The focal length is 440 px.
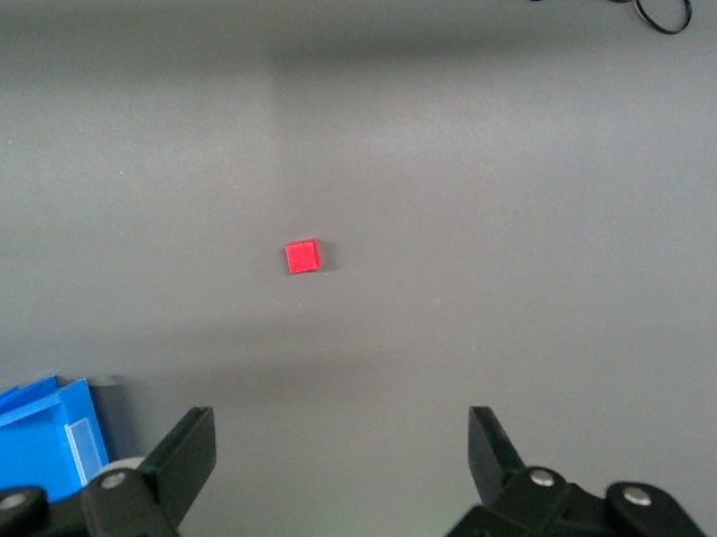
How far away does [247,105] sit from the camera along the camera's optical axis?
550mm

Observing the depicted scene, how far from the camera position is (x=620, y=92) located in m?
0.540

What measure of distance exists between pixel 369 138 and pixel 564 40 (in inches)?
10.52

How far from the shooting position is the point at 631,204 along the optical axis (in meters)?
0.567

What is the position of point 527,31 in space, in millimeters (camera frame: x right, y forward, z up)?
(204, 528, 294)

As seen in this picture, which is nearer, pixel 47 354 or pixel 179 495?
pixel 179 495

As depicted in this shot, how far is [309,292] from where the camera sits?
59.7 cm

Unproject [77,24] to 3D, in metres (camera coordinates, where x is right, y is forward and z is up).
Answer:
(-0.352, 0.534, 0.306)

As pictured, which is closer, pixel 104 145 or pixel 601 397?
pixel 104 145

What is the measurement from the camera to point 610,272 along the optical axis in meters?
0.584

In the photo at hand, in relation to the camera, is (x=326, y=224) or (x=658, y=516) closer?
(x=658, y=516)

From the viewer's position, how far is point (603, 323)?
1.962 ft

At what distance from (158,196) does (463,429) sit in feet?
1.758

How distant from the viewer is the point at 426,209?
0.572 meters

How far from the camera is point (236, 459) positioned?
0.645 meters

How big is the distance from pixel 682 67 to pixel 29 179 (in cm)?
85.2

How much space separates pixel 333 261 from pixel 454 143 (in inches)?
8.66

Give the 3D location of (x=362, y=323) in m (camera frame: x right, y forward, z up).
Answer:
(0.001, 0.604, -0.075)

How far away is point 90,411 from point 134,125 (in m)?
0.396

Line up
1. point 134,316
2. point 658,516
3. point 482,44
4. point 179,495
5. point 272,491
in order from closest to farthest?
point 658,516 → point 179,495 → point 482,44 → point 134,316 → point 272,491

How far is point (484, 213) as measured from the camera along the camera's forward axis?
572 millimetres

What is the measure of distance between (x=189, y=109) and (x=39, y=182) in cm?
22.9

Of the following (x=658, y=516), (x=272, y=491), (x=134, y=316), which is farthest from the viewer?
(x=272, y=491)
